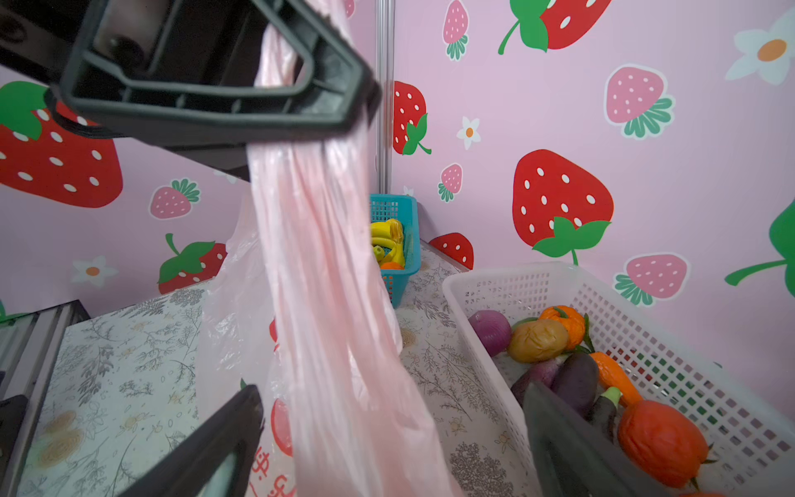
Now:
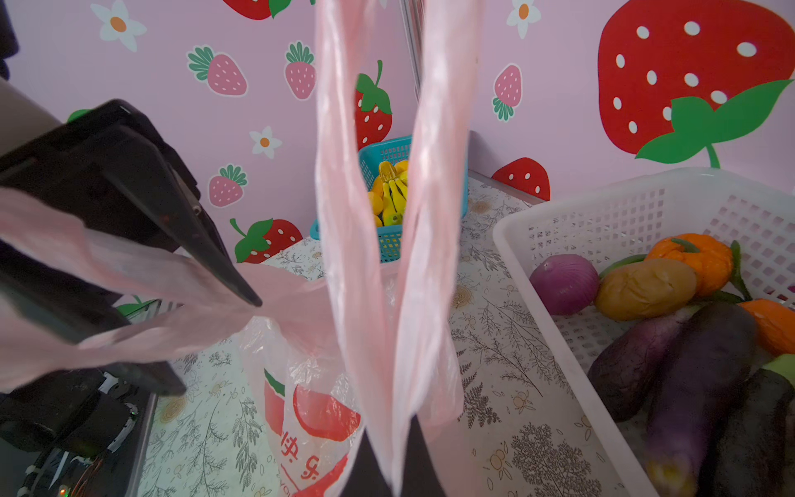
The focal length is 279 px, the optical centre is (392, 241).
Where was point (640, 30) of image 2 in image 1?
[539, 170]
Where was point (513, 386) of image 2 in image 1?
[450, 413]
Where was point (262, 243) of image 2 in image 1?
[195, 265]
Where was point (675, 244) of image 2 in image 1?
[555, 311]
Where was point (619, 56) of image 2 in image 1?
[526, 181]
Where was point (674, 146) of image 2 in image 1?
[554, 246]
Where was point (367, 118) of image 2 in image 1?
hidden
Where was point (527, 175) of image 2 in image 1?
[457, 247]
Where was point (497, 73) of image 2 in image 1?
[444, 166]
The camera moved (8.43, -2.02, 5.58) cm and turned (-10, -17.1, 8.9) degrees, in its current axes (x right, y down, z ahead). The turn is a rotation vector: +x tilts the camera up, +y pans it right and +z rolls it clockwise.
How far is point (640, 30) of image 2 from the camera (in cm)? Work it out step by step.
In image 1: (539, 170)
Lens distortion: small, but non-square pixels can throw off triangulation
Depth ≈ 32.4 cm
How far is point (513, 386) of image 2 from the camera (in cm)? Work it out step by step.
In image 1: (450, 413)
Lens distortion: small, but non-square pixels can throw off triangulation
Depth ≈ 31.0 cm
